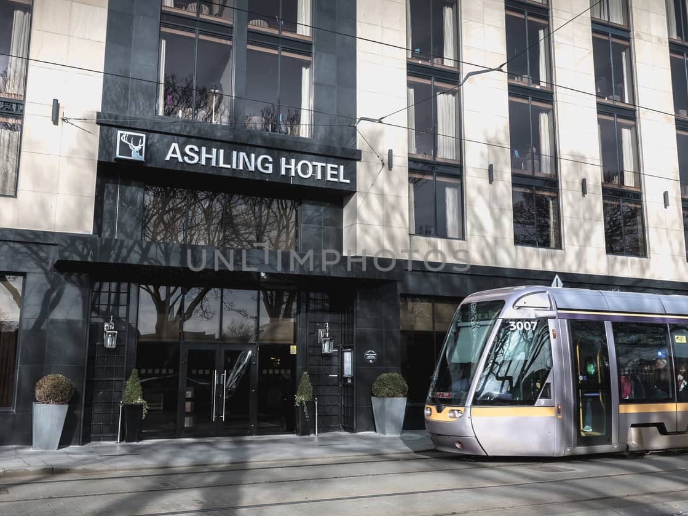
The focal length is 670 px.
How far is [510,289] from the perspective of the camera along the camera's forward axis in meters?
13.7

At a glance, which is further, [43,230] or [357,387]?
[357,387]

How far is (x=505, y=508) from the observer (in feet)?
29.8

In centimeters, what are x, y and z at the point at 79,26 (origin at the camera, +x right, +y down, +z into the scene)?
(-661, -579, 1669)

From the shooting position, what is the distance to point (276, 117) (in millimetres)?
19000

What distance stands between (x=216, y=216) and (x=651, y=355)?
11.1 metres

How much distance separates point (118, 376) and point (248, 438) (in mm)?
3628

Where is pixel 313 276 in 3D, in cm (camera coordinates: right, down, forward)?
(-81, 48, 1769)

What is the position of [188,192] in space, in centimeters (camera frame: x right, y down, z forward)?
(-416, -176, 1791)

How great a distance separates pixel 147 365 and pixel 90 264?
3.03 metres

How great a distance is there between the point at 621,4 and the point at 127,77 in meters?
18.0

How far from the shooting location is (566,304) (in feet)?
44.1

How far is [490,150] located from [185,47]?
31.9ft

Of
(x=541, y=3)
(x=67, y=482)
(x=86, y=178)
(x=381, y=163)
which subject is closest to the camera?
(x=67, y=482)

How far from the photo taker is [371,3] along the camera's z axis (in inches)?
803

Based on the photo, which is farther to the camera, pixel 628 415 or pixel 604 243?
pixel 604 243

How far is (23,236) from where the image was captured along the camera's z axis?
50.9 ft

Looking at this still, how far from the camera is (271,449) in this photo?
15286 mm

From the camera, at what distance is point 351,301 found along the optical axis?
19.1m

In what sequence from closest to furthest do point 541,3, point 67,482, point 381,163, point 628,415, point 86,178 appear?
1. point 67,482
2. point 628,415
3. point 86,178
4. point 381,163
5. point 541,3

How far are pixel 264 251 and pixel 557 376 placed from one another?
300 inches

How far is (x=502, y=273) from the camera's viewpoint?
68.2 ft

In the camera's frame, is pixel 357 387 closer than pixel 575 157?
Yes
